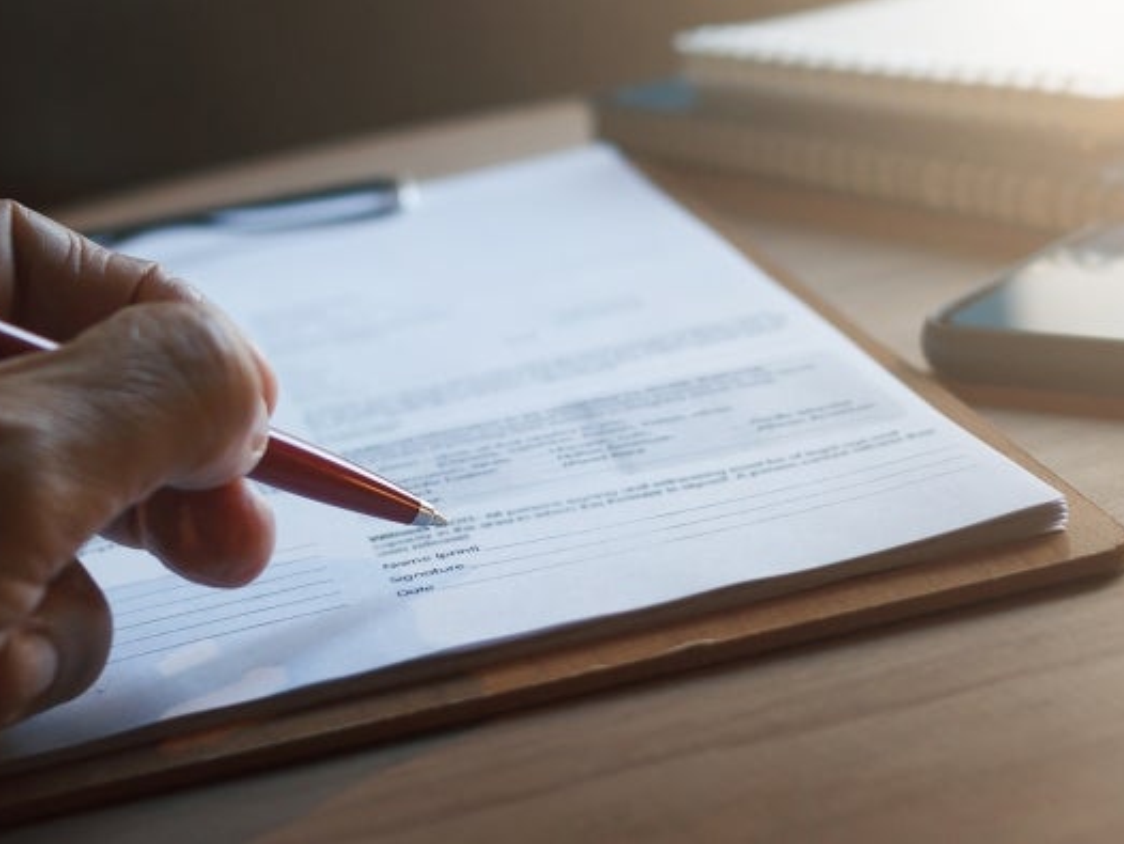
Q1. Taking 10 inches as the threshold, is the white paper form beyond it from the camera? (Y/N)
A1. Y

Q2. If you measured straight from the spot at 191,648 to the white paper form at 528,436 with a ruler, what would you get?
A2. about 4.2 inches

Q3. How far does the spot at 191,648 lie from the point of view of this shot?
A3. about 20.5 inches

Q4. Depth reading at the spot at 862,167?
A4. about 31.6 inches

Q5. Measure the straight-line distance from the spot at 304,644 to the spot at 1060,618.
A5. about 5.3 inches

